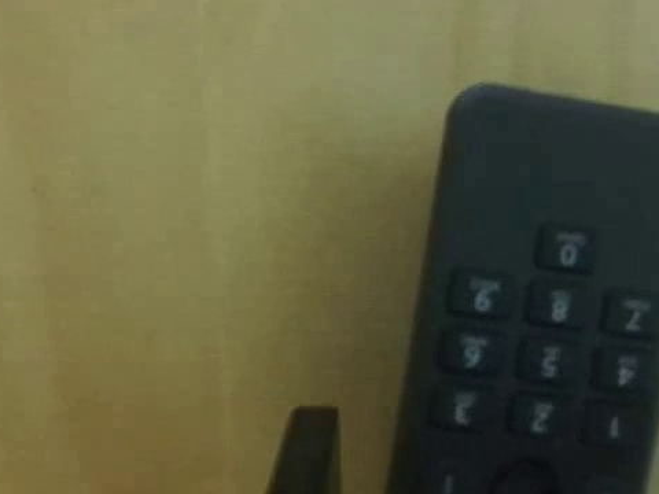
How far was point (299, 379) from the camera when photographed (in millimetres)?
196

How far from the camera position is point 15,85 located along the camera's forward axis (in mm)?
194

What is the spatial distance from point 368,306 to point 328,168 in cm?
2.8

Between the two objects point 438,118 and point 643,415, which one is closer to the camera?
point 643,415

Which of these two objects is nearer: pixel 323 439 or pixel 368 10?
pixel 323 439

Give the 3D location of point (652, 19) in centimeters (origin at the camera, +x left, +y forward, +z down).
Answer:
(-6.4, 19.9, -4.5)

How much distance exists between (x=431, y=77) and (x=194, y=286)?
0.06 metres

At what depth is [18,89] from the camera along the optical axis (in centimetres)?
19.4

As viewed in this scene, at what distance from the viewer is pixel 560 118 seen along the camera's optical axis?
6.59 inches

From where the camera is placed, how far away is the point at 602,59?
198 mm

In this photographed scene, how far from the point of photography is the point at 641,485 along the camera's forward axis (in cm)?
17.2

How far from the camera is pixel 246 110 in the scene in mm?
196

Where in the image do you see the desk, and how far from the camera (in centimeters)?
[117, 224], 19.5 centimeters

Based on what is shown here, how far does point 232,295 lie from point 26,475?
0.05 meters

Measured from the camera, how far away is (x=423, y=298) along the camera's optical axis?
170 millimetres

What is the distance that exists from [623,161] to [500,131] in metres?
0.02

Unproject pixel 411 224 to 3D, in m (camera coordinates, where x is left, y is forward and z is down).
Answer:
(-0.016, 0.197, -0.004)

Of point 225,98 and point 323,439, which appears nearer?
point 323,439
